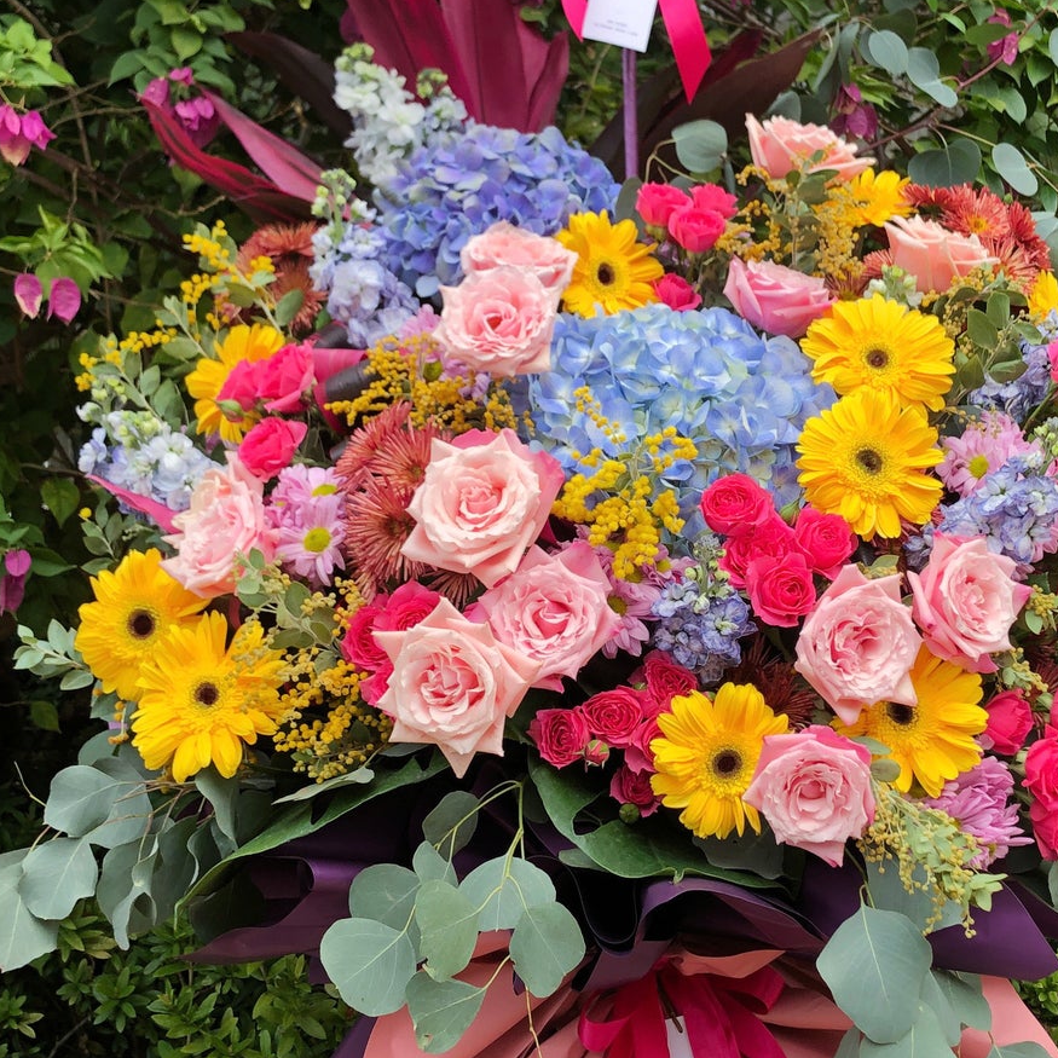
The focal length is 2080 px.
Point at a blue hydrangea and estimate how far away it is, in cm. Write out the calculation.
Pixel: (678, 395)
Endpoints: (529, 375), (827, 405)
Apparent span = sqrt((827 - 529)^2 + (405 - 375)^2) = 300 px
Actual span: about 15.0 cm
Distance = focal length * actual span / apparent span = 2080 * 15.0 / 300 = 104.0 cm
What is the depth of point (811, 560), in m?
1.002
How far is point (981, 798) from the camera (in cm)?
102.8
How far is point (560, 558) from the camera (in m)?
1.012
